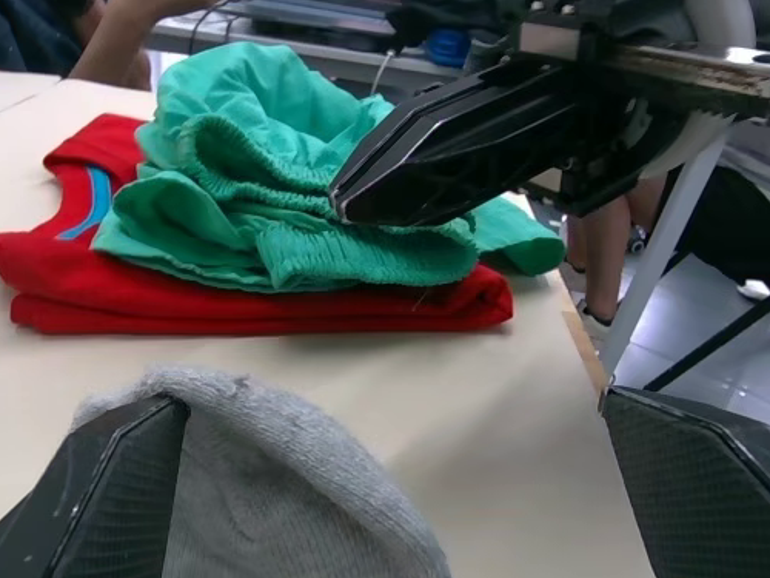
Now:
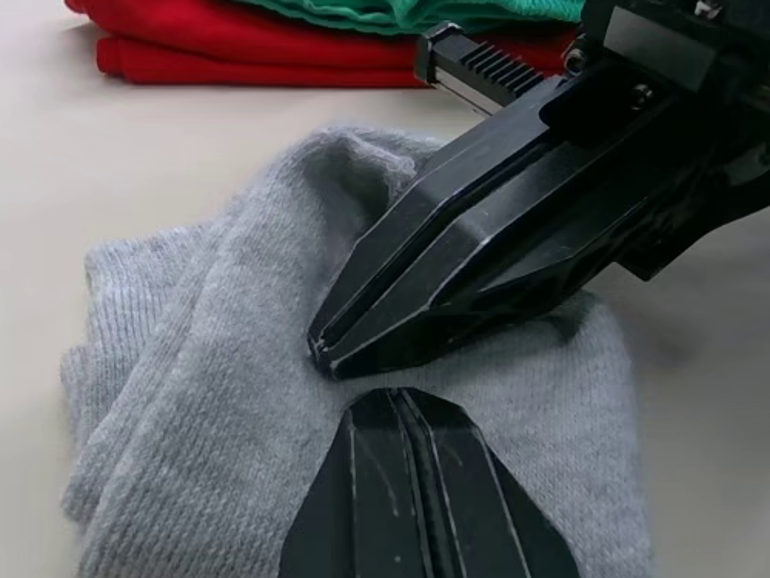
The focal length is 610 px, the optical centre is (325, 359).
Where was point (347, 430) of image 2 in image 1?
on the gripper
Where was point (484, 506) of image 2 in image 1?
on the gripper
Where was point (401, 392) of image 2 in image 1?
on the gripper
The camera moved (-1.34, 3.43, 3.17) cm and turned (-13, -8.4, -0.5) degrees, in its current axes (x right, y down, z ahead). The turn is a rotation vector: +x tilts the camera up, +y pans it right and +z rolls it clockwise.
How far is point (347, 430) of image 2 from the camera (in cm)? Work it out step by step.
In image 1: it moves with the camera, so can't triangulate
Depth by eye ~ 7.6 cm
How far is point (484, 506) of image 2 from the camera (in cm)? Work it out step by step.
In image 1: it moves with the camera, so can't triangulate
Depth by eye ~ 6.6 cm
